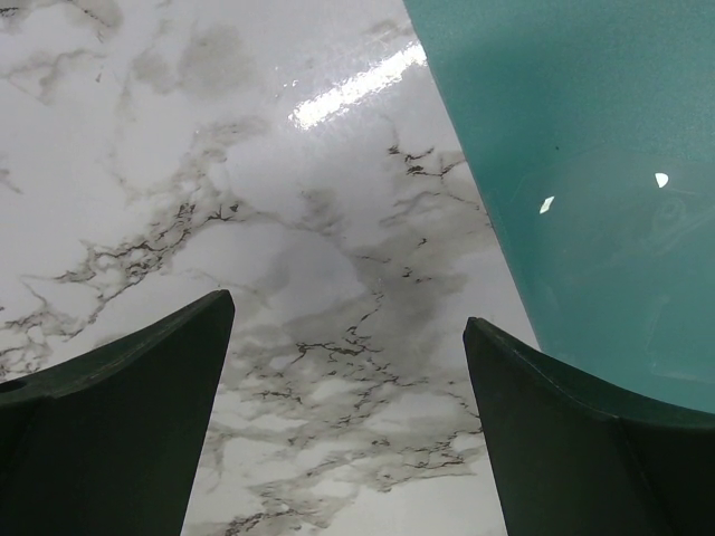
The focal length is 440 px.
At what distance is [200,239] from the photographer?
0.180 metres

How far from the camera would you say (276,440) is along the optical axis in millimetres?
216

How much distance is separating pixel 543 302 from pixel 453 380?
0.164ft

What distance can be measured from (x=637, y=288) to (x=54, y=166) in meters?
0.234

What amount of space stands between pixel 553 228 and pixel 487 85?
0.054m

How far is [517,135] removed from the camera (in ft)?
0.476

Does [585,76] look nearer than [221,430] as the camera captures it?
Yes

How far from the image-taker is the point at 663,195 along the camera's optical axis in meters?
0.144

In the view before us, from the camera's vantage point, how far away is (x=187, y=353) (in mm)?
119

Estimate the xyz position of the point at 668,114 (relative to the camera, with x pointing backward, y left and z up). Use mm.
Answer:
(-136, -97, 50)

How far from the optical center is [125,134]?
0.169 m

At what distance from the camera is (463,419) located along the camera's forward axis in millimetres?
193

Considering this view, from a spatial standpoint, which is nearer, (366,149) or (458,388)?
(366,149)

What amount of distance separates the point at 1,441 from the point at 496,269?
0.483 ft

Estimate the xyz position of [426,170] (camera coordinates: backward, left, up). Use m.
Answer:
(-0.155, -0.023, 0.036)

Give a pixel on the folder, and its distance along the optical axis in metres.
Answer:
(582, 168), 0.146 metres

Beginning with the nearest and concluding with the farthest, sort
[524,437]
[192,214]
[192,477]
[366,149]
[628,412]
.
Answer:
[628,412]
[524,437]
[192,477]
[366,149]
[192,214]

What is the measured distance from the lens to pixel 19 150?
0.587 feet
